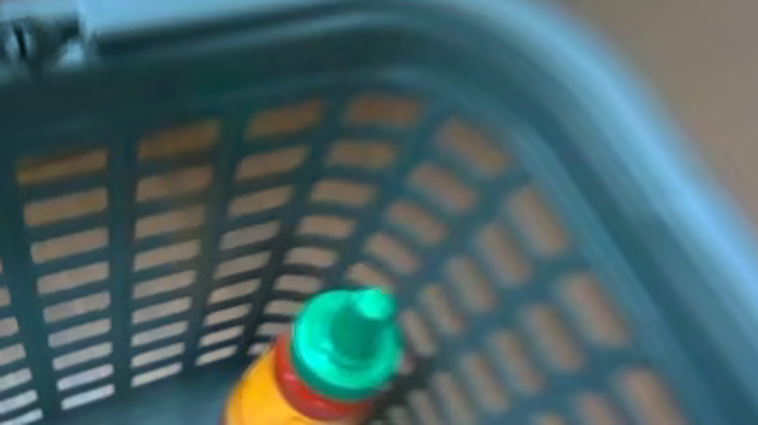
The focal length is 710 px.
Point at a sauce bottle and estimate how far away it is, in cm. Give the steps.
Pixel: (303, 395)
Opposite edges: (267, 351), (361, 422)
Size in pixels = sqrt((361 - 267)^2 + (422 - 351)^2) = 118 px
Actual size ≈ 4.8 cm
Distance from the camera = focal length * actual size / size in pixels = 710 * 4.8 / 118 = 28.9 cm
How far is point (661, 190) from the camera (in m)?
0.219
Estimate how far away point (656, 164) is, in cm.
22.1
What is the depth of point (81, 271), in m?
0.260
